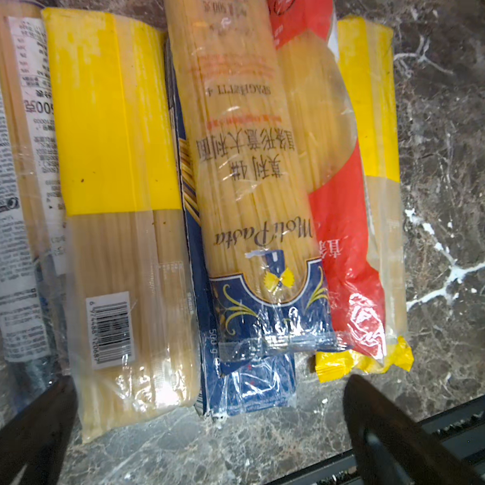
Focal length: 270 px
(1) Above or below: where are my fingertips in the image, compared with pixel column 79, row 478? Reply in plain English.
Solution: In the image, the fingertips are above pixel column 79, row 478.
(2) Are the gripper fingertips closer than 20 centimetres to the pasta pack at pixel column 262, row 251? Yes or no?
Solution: yes
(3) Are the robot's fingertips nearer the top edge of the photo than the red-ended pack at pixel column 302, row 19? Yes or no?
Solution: No.
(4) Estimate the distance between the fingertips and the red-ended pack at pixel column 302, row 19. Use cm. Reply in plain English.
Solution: About 23.2 centimetres.
